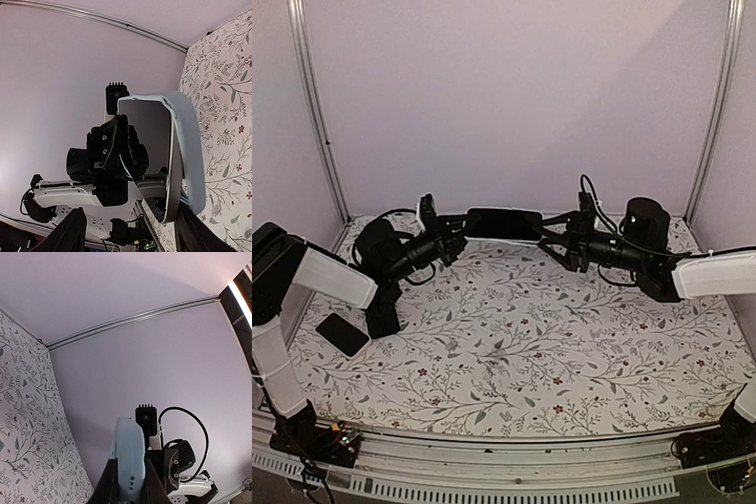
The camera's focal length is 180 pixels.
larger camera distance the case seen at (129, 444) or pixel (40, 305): pixel (40, 305)
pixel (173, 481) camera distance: 0.220 m
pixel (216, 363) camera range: 0.811 m
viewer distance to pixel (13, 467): 0.278 m
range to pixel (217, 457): 0.743 m
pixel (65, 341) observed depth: 0.794 m
